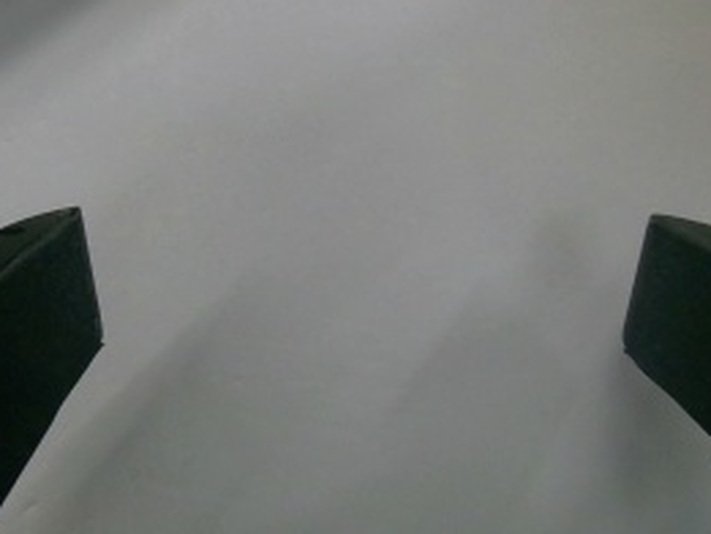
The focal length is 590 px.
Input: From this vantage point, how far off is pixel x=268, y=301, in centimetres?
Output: 12.3
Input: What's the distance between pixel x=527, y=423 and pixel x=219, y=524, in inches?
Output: 2.3
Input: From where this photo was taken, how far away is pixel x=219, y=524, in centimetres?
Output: 10.7
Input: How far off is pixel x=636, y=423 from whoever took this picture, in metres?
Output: 0.112
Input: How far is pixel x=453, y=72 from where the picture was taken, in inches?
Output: 5.7
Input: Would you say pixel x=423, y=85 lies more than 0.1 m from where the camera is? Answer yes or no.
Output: Yes
